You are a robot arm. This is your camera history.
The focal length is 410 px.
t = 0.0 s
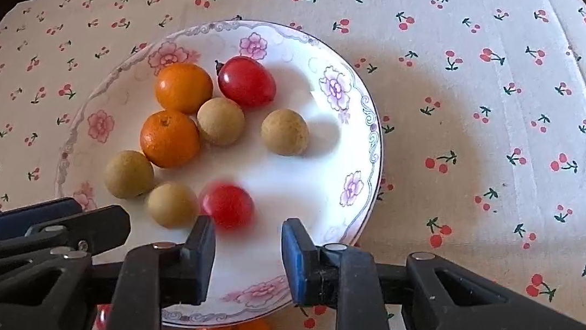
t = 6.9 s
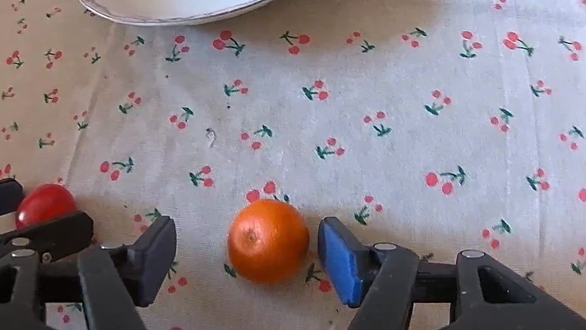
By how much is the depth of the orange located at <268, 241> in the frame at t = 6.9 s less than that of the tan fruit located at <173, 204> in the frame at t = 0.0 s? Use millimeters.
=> 56 millimetres.
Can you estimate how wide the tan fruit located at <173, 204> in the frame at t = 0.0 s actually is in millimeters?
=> Roughly 28 millimetres.
